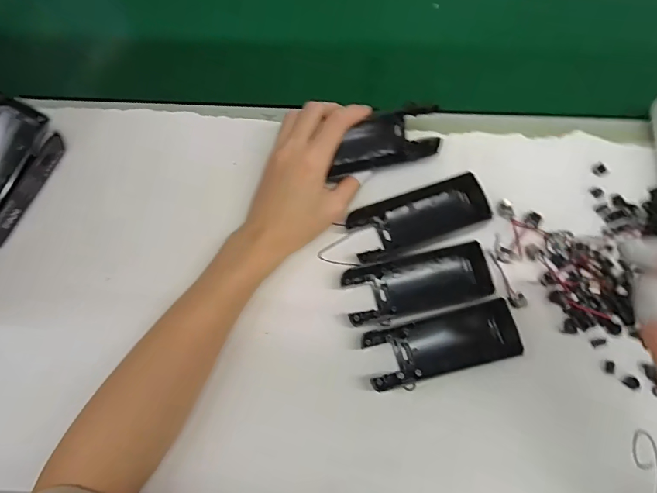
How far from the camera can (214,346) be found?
31.5 cm

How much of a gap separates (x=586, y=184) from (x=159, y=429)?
1.257ft

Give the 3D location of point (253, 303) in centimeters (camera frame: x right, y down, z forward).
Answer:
(-6.0, 4.6, 34.4)

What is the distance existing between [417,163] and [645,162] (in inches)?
7.69

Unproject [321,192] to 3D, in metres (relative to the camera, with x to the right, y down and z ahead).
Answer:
(-0.005, -0.041, 0.327)

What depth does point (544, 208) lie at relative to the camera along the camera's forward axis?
36.2cm

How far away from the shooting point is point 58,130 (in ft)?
1.224

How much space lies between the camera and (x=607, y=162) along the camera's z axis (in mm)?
373

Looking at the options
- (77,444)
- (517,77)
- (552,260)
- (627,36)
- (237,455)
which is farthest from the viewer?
(517,77)

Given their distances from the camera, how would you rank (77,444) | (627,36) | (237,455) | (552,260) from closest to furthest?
(77,444) → (237,455) → (552,260) → (627,36)

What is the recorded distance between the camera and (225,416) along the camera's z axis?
1.059ft

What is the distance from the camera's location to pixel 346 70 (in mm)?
494

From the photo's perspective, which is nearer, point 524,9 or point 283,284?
point 283,284

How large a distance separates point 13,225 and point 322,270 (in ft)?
0.858

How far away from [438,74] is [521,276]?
0.846 ft

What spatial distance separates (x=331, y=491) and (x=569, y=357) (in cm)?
20.1

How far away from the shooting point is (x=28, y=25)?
0.849m

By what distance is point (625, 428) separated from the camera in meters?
0.312

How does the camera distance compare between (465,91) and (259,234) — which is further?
(465,91)

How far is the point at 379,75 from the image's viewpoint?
1.621 feet

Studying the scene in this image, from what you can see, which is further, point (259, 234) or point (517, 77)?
point (517, 77)

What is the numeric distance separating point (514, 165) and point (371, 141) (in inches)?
4.87

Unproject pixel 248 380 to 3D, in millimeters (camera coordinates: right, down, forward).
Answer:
(-62, 104, 333)
